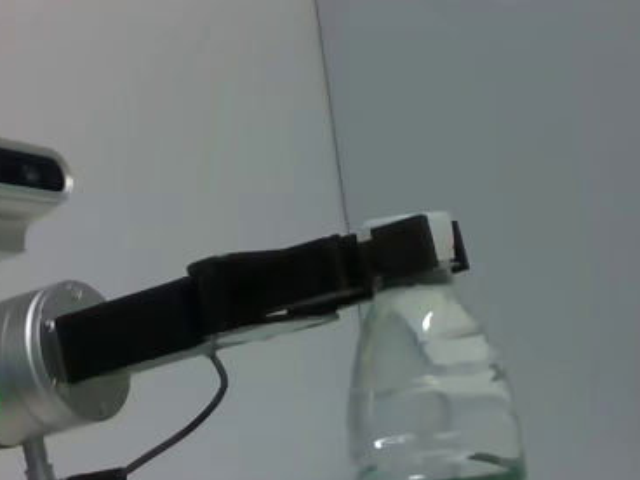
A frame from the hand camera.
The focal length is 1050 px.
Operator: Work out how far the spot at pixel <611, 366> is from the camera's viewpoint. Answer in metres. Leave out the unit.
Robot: 0.691
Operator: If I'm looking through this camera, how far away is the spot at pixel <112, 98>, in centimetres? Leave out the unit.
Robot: 87.4
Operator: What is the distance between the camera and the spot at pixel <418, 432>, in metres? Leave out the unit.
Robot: 0.343
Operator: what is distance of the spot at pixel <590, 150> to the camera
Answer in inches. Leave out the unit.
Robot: 26.9
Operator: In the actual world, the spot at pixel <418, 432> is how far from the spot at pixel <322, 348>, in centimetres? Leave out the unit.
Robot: 60.4
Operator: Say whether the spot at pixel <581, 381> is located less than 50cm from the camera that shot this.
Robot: no
